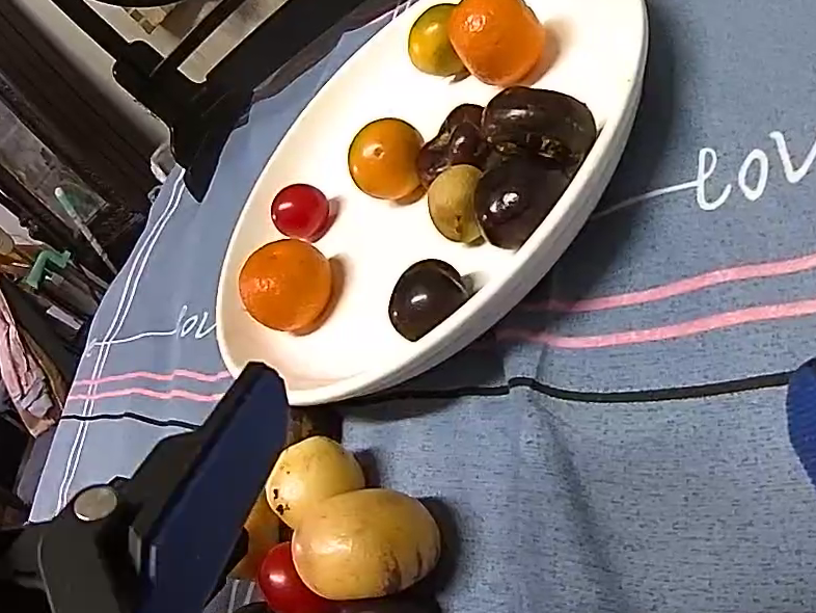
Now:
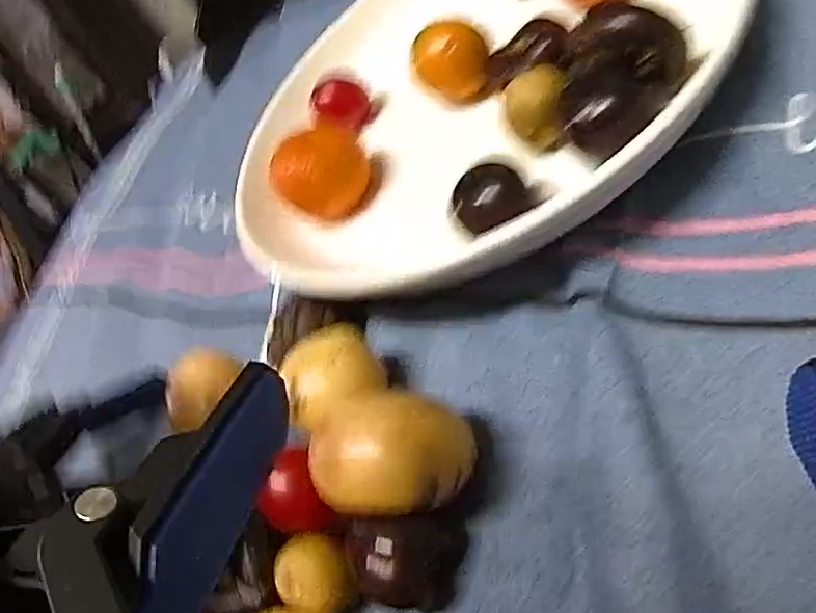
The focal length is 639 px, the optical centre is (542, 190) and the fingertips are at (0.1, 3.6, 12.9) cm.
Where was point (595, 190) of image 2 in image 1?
[516, 276]
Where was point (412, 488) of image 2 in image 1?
[381, 575]
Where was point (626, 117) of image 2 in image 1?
[534, 205]
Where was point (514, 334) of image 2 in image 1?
[465, 423]
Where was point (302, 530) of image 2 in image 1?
out of view
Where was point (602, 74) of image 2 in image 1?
[508, 165]
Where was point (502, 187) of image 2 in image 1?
[432, 287]
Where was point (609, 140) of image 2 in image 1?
[519, 231]
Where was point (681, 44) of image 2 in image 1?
[580, 120]
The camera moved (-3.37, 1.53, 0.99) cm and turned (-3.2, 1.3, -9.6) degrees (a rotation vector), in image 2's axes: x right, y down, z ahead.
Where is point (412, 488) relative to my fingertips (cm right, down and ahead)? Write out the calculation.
In image 1: (381, 575)
Lens distortion: too large to triangulate
Depth by eye ≈ 14.4 cm
Right of the camera ≈ -3.2 cm
Down from the camera ≈ 7.4 cm
From the fingertips = (right, down, depth) - fingertips = (-3.2, 7.4, 14.4) - (0.1, 3.6, 12.9) = (-3.3, 3.8, 1.5) cm
Between the fingers? no
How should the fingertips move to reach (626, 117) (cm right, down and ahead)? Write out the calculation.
In image 1: (534, 205)
Lens distortion: small
Corrected for the turn = (534, 205) rotated by (3.2, -1.3, 9.6) degrees = (520, 167)
Disparity in x = 520 - 626 = -106 px
Pixels from centre = 520 - 542 = -22 px
Depth = (focal length × move right - pixels from centre × move ahead) / disparity = (639 × (-3.37) - (-22) × 0.99) / (-106) = (-2153.43 - (-21.78)) / (-106) = -2131.65 / (-106) = 20.1 cm
Right of the camera = (x - centre x) × depth / focal length = (626 - 542) × 20.1 / 639 = 2.6 cm
Down from the camera = (y - centre y) × depth / focal length = (117 - 190) × 20.1 / 639 = -2.3 cm
From the fingertips = (right, down, depth) - fingertips = (2.6, -2.3, 20.1) - (0.1, 3.6, 12.9) = (2.5, -5.9, 7.2) cm
Between the fingers? no
